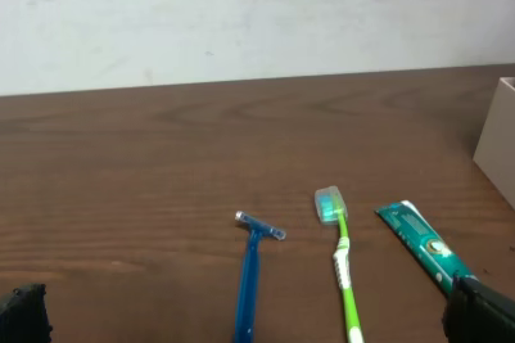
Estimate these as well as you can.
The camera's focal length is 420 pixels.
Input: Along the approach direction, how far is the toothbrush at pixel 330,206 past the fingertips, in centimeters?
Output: Approx. 23.3 centimeters.
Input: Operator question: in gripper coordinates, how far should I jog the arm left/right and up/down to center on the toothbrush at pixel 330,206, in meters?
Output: To line the gripper up with the toothbrush at pixel 330,206 in its own frame, it should move 0.080 meters to the right and 0.125 meters down.
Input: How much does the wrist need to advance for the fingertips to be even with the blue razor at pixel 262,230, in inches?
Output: 8.5 inches.
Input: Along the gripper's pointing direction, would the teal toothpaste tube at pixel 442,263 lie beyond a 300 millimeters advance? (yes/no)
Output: no
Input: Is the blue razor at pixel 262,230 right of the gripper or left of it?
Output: From what I can see, right.
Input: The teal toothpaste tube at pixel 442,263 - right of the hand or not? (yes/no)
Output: yes
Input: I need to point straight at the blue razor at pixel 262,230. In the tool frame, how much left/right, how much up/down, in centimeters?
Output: Aligning the claw with the blue razor at pixel 262,230 in the gripper's frame takes 2.1 centimeters to the right and 13.8 centimeters down.
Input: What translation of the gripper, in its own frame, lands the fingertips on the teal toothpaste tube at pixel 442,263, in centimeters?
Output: Go 14.7 centimeters to the right, 12.8 centimeters down and 16.2 centimeters forward.
